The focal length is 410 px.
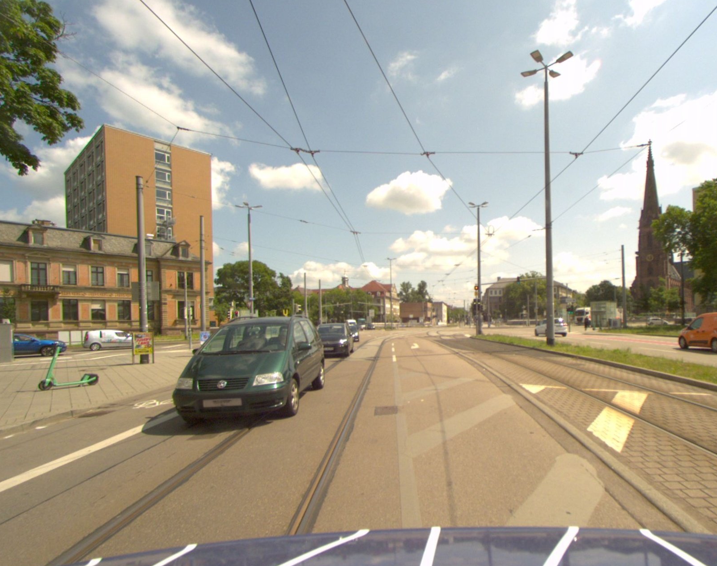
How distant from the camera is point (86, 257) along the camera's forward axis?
57723 millimetres

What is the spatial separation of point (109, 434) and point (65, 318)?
187 feet

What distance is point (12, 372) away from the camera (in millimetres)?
18419

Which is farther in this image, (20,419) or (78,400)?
(78,400)

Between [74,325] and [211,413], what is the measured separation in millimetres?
58715

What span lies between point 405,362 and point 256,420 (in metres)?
10.3

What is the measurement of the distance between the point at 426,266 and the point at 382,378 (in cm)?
1826

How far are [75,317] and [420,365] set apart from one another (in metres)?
60.5

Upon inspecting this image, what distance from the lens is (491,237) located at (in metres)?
18.9

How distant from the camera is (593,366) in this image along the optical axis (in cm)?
1184

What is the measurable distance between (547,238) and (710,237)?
40253mm

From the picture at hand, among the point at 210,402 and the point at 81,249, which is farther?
the point at 81,249

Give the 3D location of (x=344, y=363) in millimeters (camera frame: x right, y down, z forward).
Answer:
(-345, 3359, 16915)

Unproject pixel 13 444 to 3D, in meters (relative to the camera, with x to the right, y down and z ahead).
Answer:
(-5.15, 2.55, 7.24)

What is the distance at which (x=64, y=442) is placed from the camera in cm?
708

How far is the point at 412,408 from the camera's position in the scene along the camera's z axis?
753cm

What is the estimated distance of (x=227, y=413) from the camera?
627cm

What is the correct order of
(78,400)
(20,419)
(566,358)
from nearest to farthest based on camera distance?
(20,419)
(78,400)
(566,358)

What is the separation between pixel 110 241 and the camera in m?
61.3

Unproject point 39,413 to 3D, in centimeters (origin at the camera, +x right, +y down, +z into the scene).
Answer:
(-617, 269, 936)

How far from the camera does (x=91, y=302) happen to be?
2263 inches

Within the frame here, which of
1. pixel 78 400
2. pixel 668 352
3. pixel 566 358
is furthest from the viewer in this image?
pixel 668 352

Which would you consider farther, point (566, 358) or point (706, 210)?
point (706, 210)
